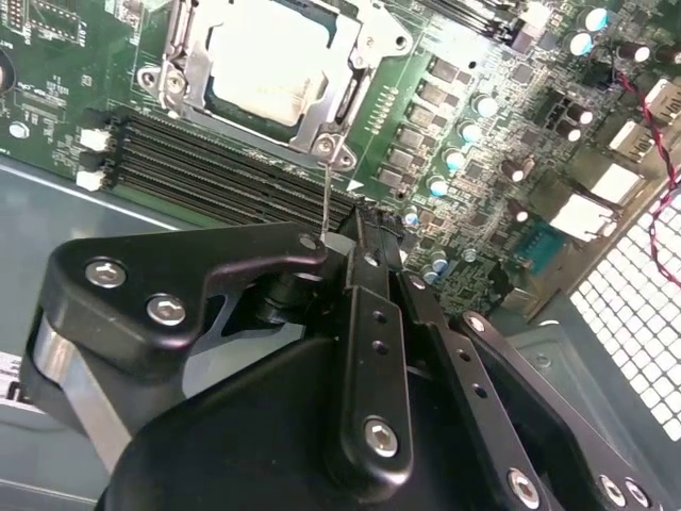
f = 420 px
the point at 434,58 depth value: 17.6 centimetres
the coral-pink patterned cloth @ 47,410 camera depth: no coral-pink patterned cloth in this image
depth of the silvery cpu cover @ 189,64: 17.3 centimetres
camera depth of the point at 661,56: 16.9 centimetres
